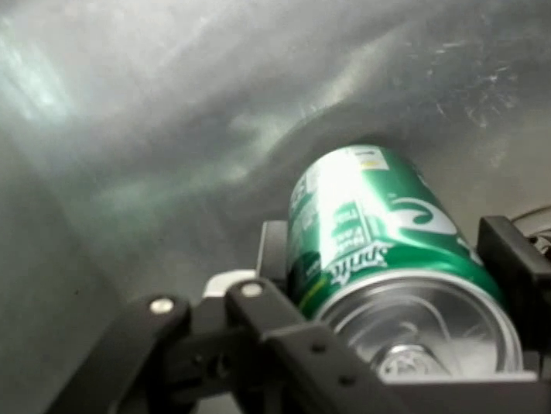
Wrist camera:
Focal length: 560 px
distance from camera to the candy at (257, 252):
no candy in this image
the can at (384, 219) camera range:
152 mm
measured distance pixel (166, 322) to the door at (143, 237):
not in frame
